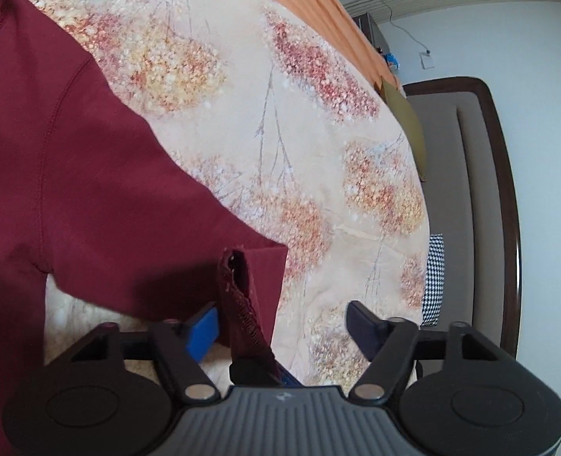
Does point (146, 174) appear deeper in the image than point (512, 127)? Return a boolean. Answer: False
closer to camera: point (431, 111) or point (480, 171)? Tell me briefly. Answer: Point (480, 171) is in front.
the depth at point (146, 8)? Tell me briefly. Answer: The camera is 0.212 m from point (146, 8).
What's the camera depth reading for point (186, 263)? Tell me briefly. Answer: Maybe 0.253 m.
